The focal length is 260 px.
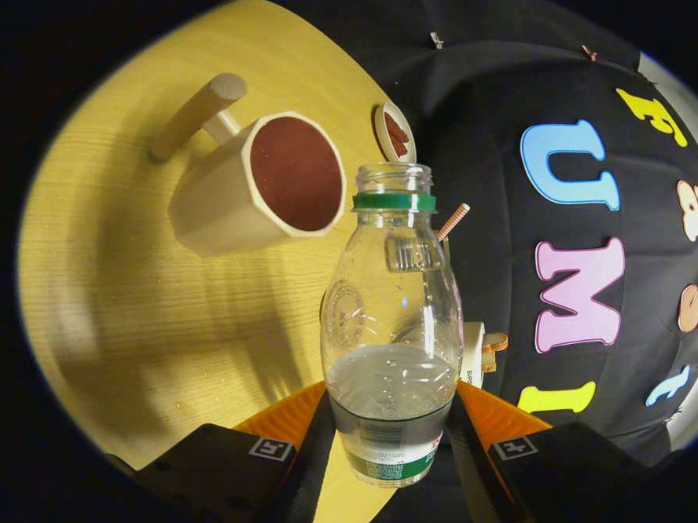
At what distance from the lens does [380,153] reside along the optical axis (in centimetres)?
47.6

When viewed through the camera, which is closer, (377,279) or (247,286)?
(377,279)

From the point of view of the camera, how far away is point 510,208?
0.567 meters

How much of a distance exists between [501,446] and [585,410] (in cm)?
95.5

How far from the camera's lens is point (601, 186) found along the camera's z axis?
0.408m

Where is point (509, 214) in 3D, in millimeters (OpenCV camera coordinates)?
(412, -149, 569)

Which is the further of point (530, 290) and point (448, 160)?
point (448, 160)

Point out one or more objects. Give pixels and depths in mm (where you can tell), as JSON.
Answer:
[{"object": "cream faceted cup", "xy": [262, 188]}, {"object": "yellow wooden table", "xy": [144, 321]}, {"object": "striped stick", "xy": [453, 221], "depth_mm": 345}, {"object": "small round coaster", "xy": [395, 132], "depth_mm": 519}]

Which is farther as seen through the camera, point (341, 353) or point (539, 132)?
point (539, 132)

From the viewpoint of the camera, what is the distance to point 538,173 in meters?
0.512

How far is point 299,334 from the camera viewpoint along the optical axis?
0.804ft

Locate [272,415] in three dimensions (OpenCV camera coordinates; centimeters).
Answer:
(-3.9, 7.9, 9.5)

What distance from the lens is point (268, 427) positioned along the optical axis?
0.274 ft

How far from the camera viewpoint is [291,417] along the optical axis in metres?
0.094

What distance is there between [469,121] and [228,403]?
2.852ft

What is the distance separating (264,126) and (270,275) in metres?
0.156

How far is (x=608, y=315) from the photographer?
16.53 inches

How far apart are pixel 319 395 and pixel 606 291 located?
766mm
